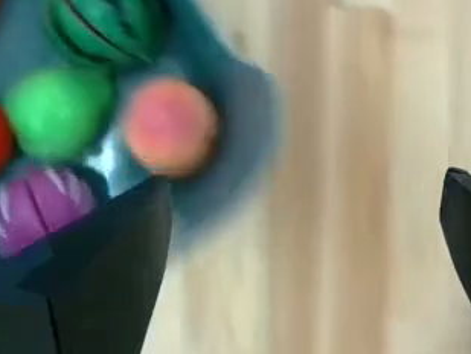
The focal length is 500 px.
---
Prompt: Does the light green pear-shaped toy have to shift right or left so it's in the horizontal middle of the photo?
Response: right

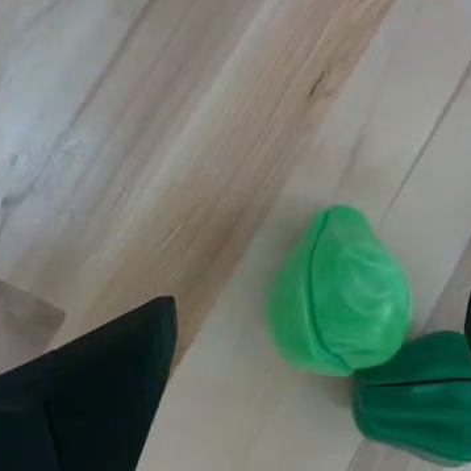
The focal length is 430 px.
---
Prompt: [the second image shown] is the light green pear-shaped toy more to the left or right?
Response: right

